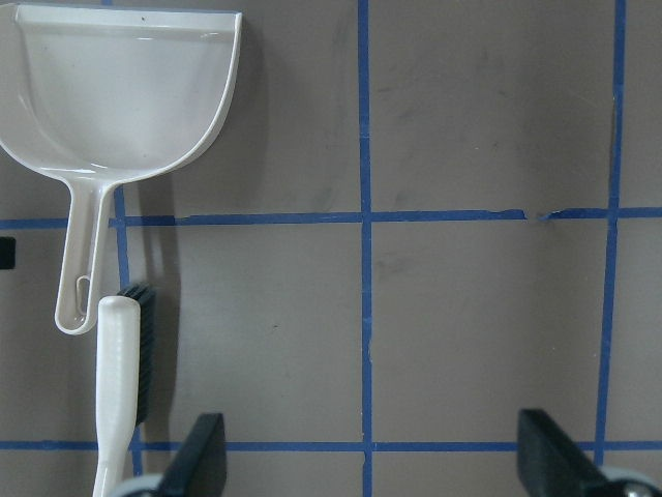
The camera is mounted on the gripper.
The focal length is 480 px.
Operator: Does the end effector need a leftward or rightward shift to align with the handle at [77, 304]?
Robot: Going by the photo, left.
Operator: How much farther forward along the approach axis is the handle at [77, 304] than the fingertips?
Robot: Approx. 26cm.
